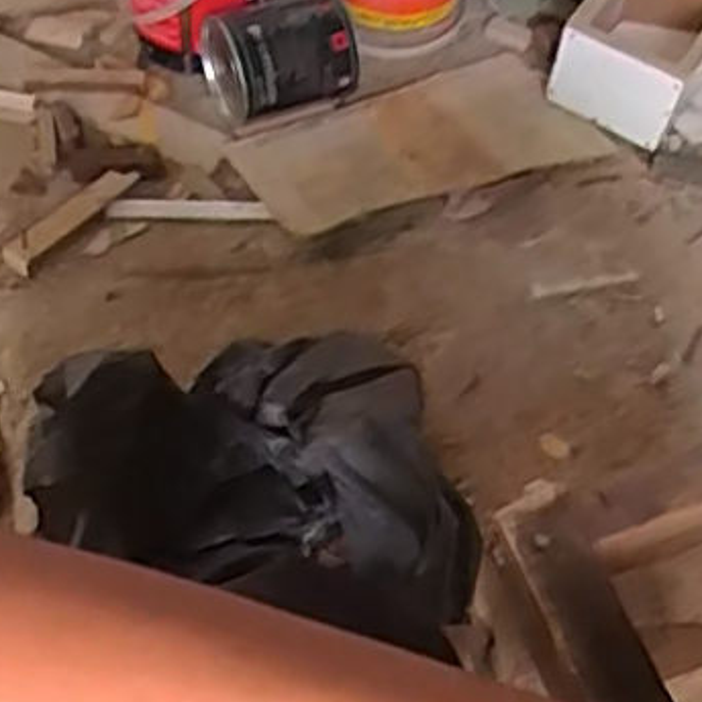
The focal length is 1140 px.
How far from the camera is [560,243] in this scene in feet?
3.412

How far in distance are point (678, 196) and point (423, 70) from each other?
0.289 m

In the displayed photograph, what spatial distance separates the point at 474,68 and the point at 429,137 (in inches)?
4.97

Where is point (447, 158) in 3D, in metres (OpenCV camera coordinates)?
(0.093, -0.185, 1.081)

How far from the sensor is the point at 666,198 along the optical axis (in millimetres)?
1088

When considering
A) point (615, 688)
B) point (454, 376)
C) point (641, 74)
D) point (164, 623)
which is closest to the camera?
point (164, 623)

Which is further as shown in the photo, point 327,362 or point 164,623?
point 327,362

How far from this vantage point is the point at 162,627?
0.275 metres

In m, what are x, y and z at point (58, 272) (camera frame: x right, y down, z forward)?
(-0.252, -0.068, 0.972)

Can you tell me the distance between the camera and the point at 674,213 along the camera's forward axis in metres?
1.077

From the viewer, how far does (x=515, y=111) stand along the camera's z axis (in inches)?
44.35

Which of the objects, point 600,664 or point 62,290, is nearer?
point 600,664

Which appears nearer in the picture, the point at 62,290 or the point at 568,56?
the point at 62,290

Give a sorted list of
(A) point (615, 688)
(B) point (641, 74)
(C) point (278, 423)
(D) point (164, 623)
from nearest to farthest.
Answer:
(D) point (164, 623)
(A) point (615, 688)
(C) point (278, 423)
(B) point (641, 74)

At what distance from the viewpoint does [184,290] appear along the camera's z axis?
982 mm

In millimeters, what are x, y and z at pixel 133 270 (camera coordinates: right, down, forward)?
(-189, -71, 986)

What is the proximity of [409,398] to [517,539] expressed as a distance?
0.435 meters

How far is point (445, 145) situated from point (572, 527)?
79.5 cm

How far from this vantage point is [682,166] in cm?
111.3

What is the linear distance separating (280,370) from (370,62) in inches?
17.93

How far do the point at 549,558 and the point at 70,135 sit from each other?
2.700 feet

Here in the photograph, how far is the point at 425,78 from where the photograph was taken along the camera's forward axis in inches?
45.77

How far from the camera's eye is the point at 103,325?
0.958 meters
